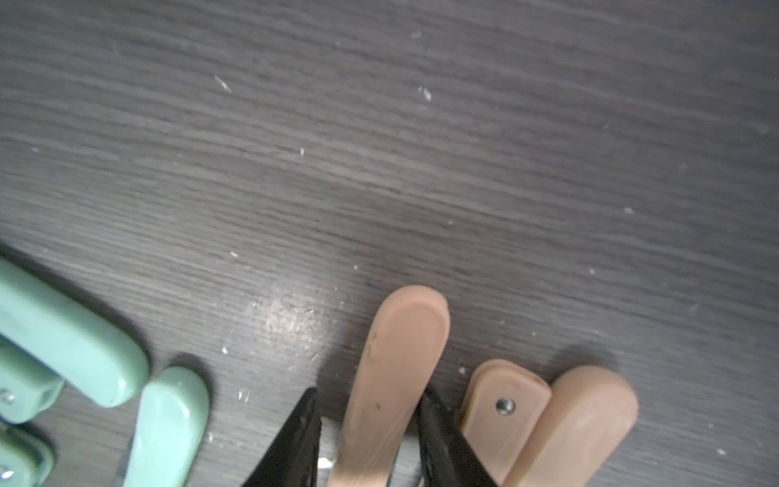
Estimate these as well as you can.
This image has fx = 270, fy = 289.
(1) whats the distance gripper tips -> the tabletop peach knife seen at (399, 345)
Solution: About 3.1cm
